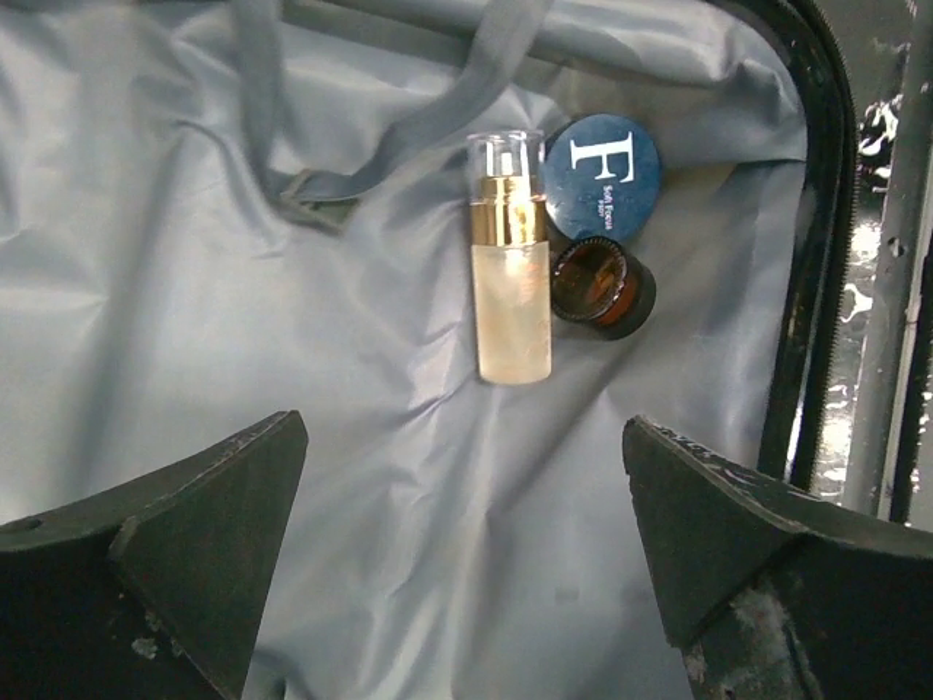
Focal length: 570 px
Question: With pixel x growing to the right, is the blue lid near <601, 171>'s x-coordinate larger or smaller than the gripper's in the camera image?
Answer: larger

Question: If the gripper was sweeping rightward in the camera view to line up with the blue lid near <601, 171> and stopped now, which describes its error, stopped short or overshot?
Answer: stopped short

